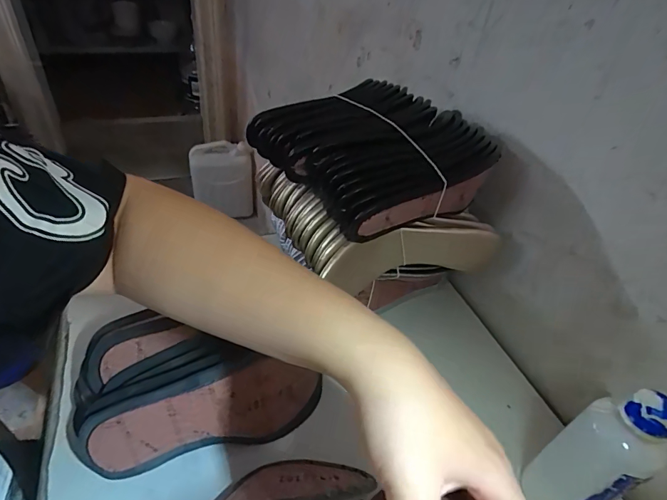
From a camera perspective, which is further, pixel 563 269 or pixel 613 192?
pixel 563 269

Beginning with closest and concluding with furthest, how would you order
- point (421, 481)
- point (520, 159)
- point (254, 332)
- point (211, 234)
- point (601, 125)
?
point (421, 481) → point (254, 332) → point (211, 234) → point (601, 125) → point (520, 159)

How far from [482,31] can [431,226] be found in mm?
238

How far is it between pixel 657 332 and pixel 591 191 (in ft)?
0.451

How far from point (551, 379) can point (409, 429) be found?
360mm

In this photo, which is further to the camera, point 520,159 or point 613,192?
point 520,159

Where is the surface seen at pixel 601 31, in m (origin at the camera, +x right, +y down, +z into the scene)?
(0.225, -0.184, 0.346)

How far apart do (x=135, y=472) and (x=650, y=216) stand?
0.517 m

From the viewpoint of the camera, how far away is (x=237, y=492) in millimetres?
347

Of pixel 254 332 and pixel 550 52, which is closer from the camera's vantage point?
pixel 254 332

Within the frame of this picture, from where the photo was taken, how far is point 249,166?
1718 mm

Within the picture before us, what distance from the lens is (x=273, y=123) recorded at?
42.2 centimetres

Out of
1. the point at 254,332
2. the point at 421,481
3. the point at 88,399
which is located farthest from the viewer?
the point at 88,399

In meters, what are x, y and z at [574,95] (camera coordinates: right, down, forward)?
(0.227, -0.147, 0.389)

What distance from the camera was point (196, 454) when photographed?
38.5cm

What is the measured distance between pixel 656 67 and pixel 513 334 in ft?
1.068

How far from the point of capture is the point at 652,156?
0.334 m

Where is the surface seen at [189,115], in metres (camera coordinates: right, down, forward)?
(-0.728, -0.675, 1.980)

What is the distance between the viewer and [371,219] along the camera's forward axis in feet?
1.224

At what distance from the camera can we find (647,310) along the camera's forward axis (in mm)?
361

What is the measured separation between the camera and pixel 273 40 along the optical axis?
1.166 metres

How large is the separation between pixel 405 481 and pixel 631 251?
318mm

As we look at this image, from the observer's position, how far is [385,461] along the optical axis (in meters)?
0.188
